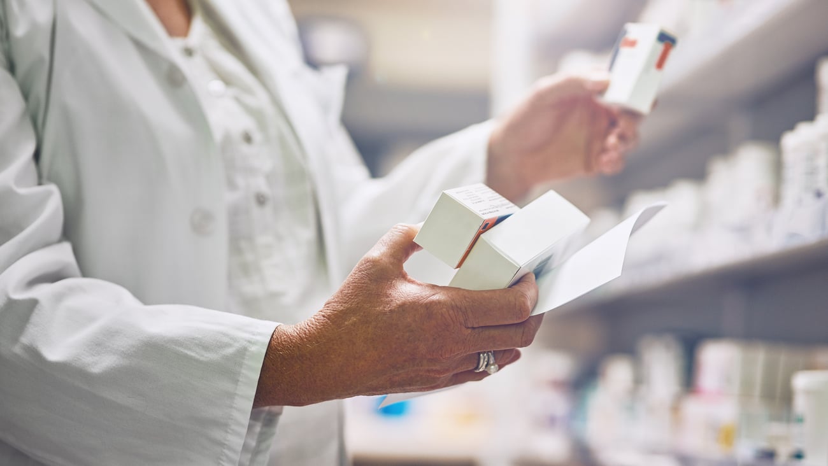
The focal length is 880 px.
Q: distance camera the small cardboard box seen at <522, 244>
Reply in plain English.
A: From the viewpoint of this photo, the small cardboard box seen at <522, 244> is 47 cm away.
